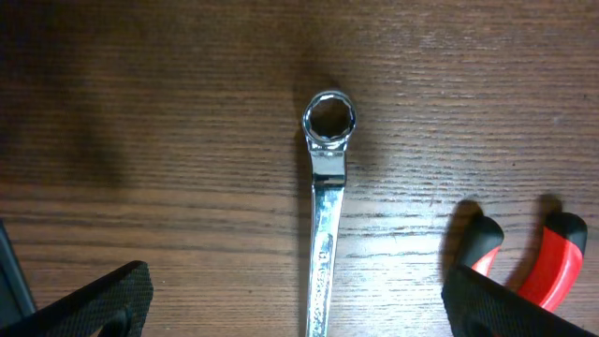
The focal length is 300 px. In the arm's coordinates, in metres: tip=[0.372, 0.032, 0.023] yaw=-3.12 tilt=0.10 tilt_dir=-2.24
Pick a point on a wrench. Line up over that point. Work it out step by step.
Wrench: at (328, 146)
Spot straight below the gripper: (291, 224)
Error right in the picture: about 0.012 m
Error up in the picture: about 0.036 m
Picture right, in the arm's axes = (cos(yaw), sin(yaw)) = (cos(-3.12), sin(-3.12)) = (-1.000, -0.022)
Picture up, in the arm's axes = (-sin(yaw), cos(yaw)) = (0.022, -1.000)
Move = error right * picture right + error up * picture up = 0.012 * (-1.000, -0.022) + 0.036 * (0.022, -1.000) = (-0.011, -0.036) m
Goal = tip + move = (0.372, 0.032) + (-0.011, -0.036) = (0.361, -0.004) m
Distance to move = sqrt((-0.011)^2 + (-0.036)^2) = 0.038 m
Already lined up (within 0.02 m)? 0.038 >= 0.02, so no
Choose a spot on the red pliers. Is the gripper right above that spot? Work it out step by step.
Red pliers: at (549, 281)
Spot straight below the gripper: (291, 224)
Error right in the picture: about 0.111 m
Error up in the picture: about -0.026 m
Picture right, in the arm's axes = (cos(yaw), sin(yaw)) = (cos(-3.12), sin(-3.12)) = (-1.000, -0.022)
Picture up, in the arm's axes = (-sin(yaw), cos(yaw)) = (0.022, -1.000)
Move = error right * picture right + error up * picture up = 0.111 * (-1.000, -0.022) + (-0.026) * (0.022, -1.000) = (-0.112, 0.024) m
Goal = tip + move = (0.372, 0.032) + (-0.112, 0.024) = (0.260, 0.056) m
Distance to move = sqrt((-0.112)^2 + 0.024^2) = 0.115 m
Lined up (within 0.02 m)? 0.115 >= 0.02, so no
